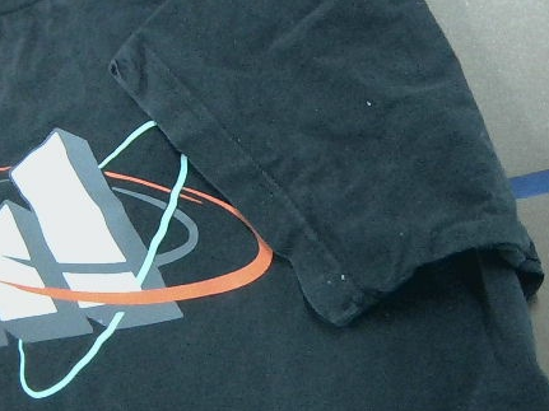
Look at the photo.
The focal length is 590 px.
[INFO] sensor-to-surface at (117,279) distance: 31.6 cm
[INFO] sensor-to-surface at (261,278) distance: 28.9 cm
[INFO] sensor-to-surface at (330,239) distance: 26.4 cm
[INFO] sensor-to-surface at (308,46) distance: 28.3 cm
[INFO] sensor-to-surface at (296,218) distance: 27.4 cm
